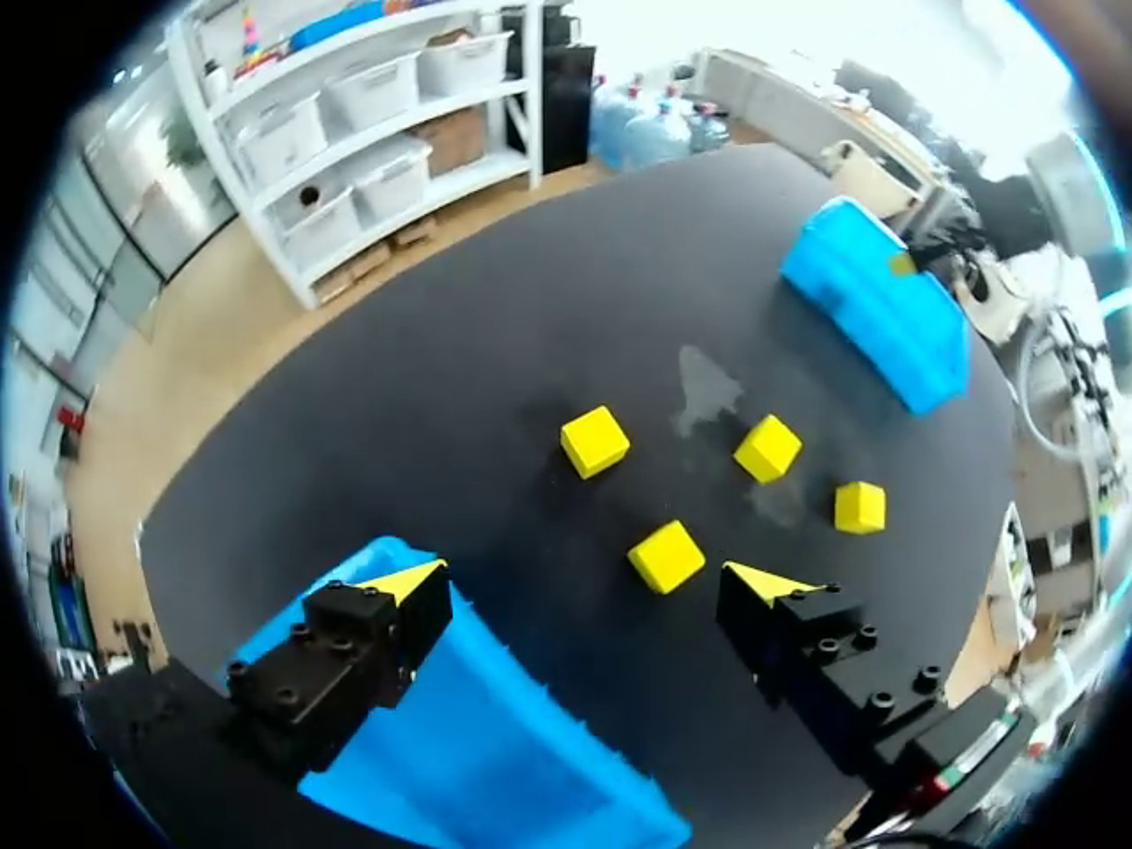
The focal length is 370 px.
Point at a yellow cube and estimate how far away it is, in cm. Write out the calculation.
Pixel: (665, 558)
Opposite edges: (643, 576), (692, 540)
Size in the image = sqrt((692 - 643)^2 + (576 - 540)^2) = 61 px
Real size ≈ 3.4 cm
Distance from the camera = focal length * real size / size in the image = 370 * 3.4 / 61 = 20.6 cm
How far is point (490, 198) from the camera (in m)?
1.370
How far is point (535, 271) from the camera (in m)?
0.300
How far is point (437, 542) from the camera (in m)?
0.216
